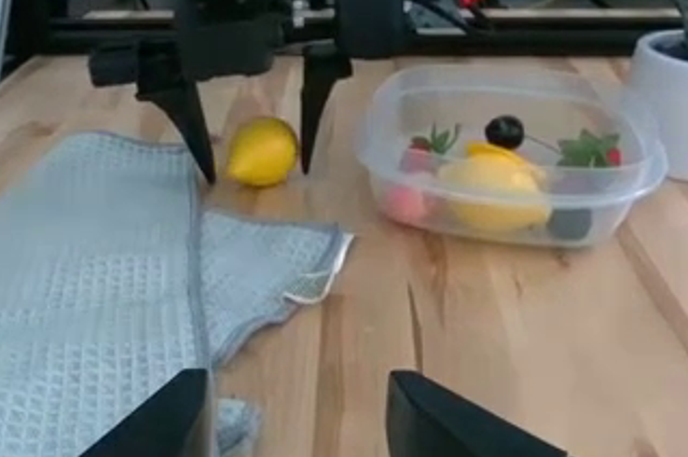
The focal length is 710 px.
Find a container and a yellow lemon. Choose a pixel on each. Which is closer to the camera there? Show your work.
Container: at (499, 199), depth ≈ 35.9 cm
Yellow lemon: at (264, 149), depth ≈ 44.2 cm
Compare the depths: 35.9 < 44.2
Answer: container
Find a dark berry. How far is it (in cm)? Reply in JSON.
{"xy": [507, 121], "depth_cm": 47.1}
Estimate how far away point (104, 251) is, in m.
0.387
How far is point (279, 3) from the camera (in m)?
0.365
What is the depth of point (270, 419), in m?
0.284
